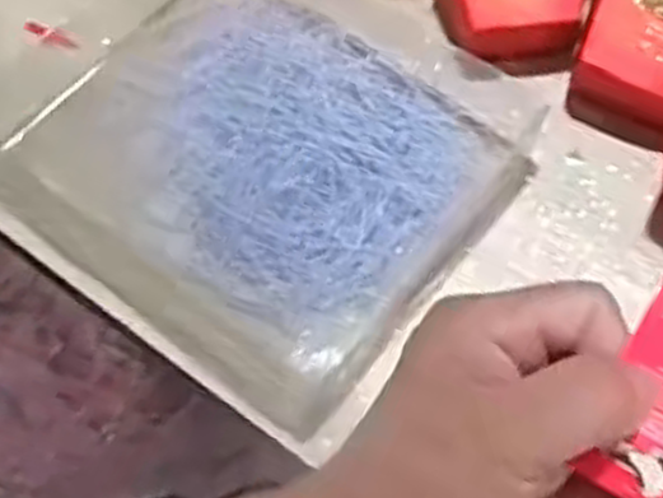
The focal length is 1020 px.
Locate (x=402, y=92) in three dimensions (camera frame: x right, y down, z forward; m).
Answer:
(0.035, -0.076, 0.493)

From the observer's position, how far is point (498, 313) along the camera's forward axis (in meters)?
0.28

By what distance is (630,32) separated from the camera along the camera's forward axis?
0.47 metres

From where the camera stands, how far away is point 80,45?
0.52 meters

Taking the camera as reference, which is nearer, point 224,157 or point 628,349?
point 628,349

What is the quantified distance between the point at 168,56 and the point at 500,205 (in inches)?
7.21

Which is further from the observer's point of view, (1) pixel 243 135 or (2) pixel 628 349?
(1) pixel 243 135

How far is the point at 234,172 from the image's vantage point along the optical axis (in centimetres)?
47.6

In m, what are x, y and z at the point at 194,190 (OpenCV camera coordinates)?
(-0.064, -0.027, 0.479)

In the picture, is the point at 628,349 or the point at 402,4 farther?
the point at 402,4

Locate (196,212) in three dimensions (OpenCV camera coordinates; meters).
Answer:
(-0.062, -0.017, 0.475)

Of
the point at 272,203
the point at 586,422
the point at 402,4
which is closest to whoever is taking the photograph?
the point at 586,422

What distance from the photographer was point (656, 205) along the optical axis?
47.3cm

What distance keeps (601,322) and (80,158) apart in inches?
11.95

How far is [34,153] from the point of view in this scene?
508 millimetres

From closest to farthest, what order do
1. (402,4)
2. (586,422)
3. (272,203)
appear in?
1. (586,422)
2. (272,203)
3. (402,4)

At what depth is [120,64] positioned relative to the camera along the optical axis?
0.52 meters

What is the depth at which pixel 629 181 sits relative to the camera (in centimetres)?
48.1

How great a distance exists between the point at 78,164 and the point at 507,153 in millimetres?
208

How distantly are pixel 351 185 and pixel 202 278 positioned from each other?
0.08 metres

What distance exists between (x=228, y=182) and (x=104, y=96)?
0.288 feet

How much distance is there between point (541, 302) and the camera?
280 mm

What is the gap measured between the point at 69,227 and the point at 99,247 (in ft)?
0.07
